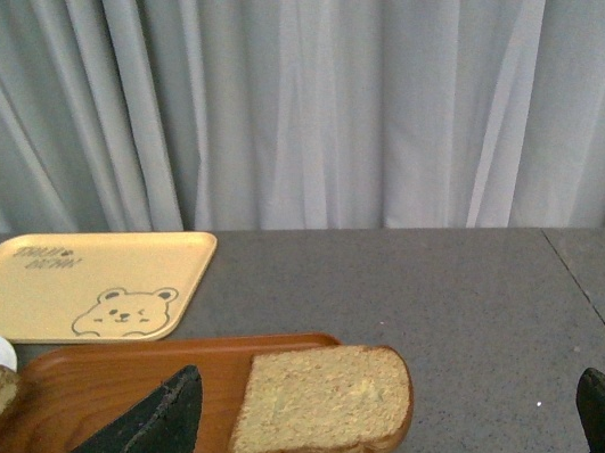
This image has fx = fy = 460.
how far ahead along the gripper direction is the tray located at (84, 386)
0.240 meters.
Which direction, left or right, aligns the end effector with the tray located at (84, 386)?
Left.
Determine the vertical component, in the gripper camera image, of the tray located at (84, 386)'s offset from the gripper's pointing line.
Down 0.231 meters.
